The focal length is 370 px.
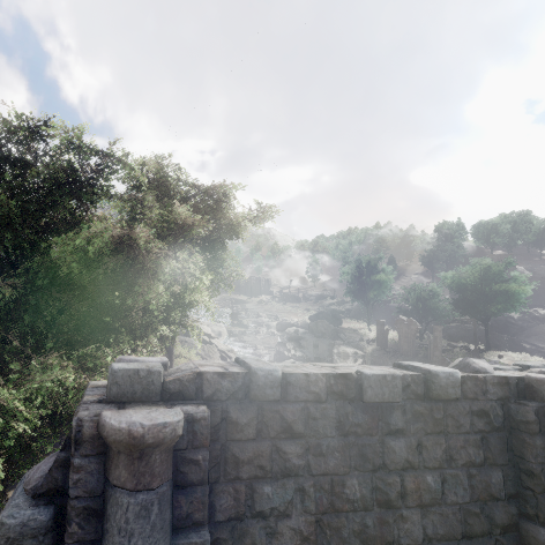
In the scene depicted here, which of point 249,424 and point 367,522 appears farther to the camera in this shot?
point 367,522

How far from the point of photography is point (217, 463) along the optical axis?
13.7 ft

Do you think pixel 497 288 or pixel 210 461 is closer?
pixel 210 461

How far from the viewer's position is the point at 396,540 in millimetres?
4817

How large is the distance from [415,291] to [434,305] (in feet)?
11.6

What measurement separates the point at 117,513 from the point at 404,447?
11.3 feet

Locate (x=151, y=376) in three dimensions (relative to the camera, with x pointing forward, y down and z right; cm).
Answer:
(393, 111, -130)

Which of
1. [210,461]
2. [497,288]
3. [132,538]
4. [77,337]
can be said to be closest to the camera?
[132,538]

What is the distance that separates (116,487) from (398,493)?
341 centimetres

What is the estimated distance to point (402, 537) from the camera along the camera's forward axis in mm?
4849

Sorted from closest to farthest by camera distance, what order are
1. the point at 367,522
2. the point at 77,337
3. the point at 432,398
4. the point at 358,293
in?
the point at 367,522 → the point at 432,398 → the point at 77,337 → the point at 358,293

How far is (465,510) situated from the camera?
17.0 ft

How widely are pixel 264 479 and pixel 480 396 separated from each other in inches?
126

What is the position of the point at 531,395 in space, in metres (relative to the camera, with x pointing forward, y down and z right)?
(5.61, 1.70, 3.59)

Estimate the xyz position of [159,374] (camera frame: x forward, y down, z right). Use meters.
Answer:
(3.96, 1.09, -1.22)

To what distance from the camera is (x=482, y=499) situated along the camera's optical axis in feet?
17.3

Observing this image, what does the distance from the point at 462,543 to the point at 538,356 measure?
59.7 m

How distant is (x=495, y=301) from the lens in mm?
54205

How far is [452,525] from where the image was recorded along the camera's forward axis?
5092 millimetres

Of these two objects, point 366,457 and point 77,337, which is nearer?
point 366,457

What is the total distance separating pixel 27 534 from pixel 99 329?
6.38 m

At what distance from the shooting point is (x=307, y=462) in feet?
14.8

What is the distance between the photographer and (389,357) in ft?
159
